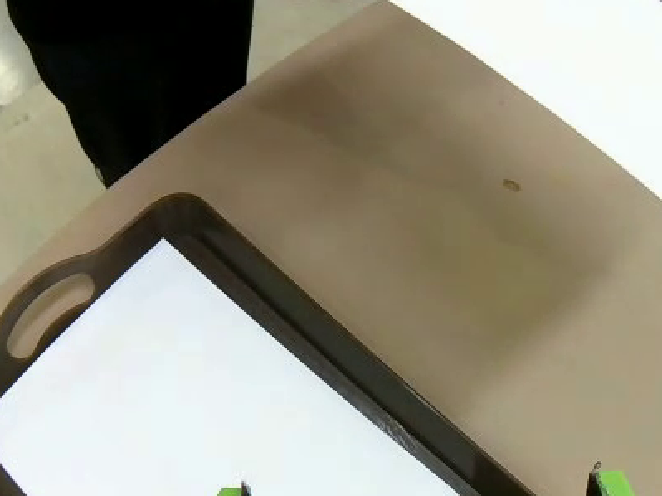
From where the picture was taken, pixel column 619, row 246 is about 0.526 m away.
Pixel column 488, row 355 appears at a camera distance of 0.474 m.
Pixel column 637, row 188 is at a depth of 0.553 m.
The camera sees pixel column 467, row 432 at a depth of 0.436 m.
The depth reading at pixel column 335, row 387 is 0.424 m.
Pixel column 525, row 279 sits 0.505 m from the camera.
